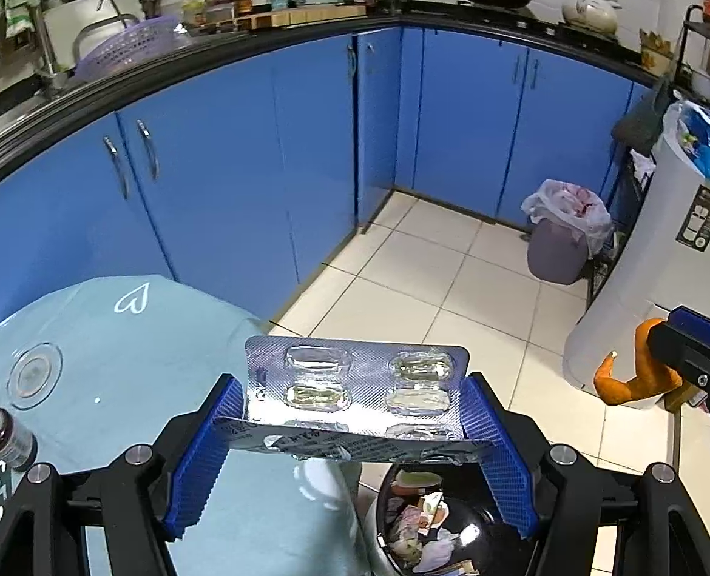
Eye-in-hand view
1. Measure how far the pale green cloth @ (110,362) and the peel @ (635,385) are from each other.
around 0.407 m
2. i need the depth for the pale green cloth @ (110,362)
around 0.299 m
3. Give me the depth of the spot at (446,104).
around 1.228 m
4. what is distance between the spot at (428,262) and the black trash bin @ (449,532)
around 0.943 m
